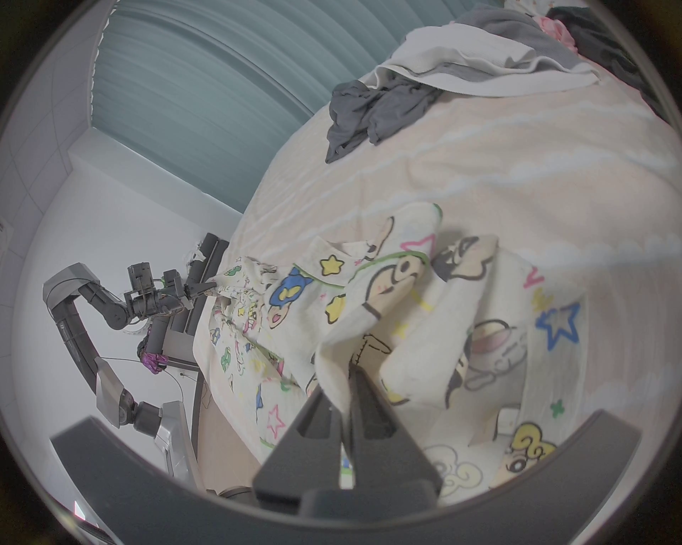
Nearer to camera: the point at x=488, y=208, or the point at x=211, y=225?

The point at x=488, y=208 is nearer.

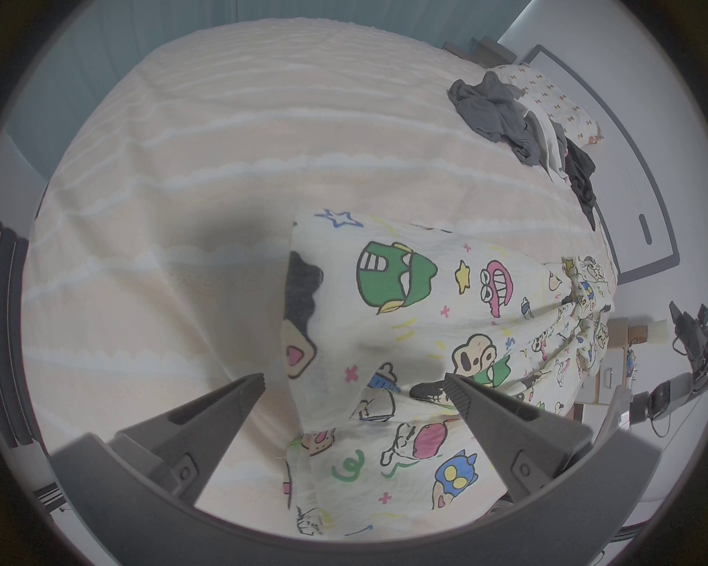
Nearer to camera: the point at x=367, y=132, or the point at x=221, y=258?

The point at x=221, y=258 is nearer.

